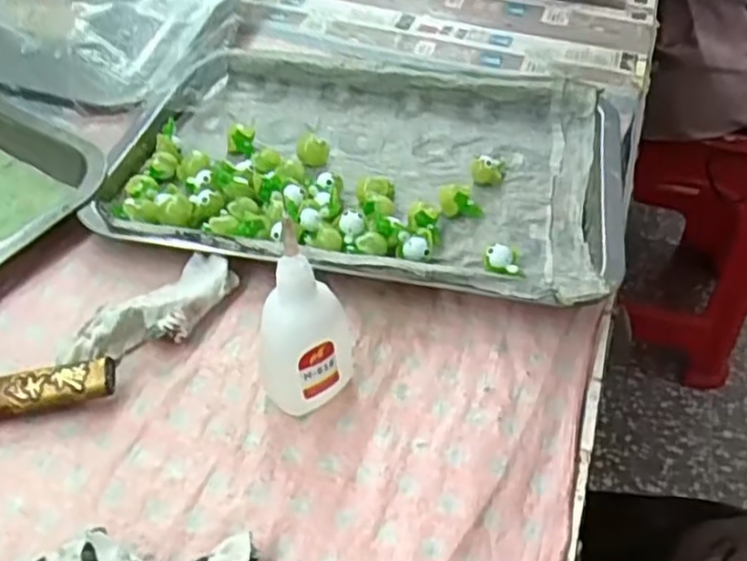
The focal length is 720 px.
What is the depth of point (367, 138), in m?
0.443
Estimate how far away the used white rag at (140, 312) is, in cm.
37.3
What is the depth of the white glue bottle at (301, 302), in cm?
31.6
